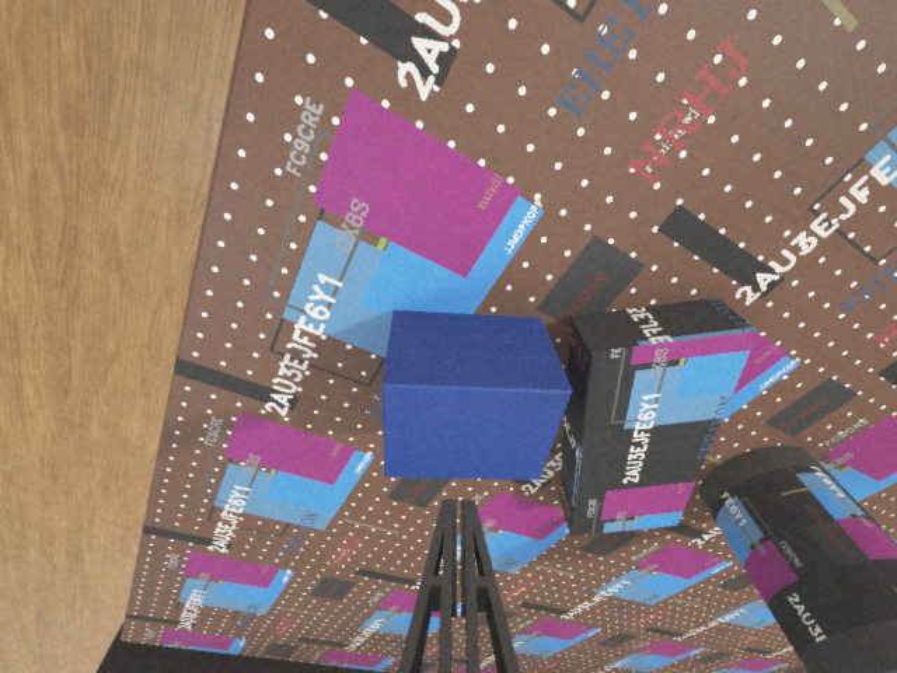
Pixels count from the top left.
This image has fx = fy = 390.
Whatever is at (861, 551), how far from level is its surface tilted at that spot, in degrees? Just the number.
90
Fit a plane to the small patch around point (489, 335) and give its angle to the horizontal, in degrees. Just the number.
90
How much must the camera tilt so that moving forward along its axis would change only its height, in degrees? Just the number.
36
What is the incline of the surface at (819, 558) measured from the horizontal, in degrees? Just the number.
90
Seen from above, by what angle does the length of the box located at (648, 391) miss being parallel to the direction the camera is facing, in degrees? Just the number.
5
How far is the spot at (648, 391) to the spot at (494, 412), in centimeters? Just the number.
7
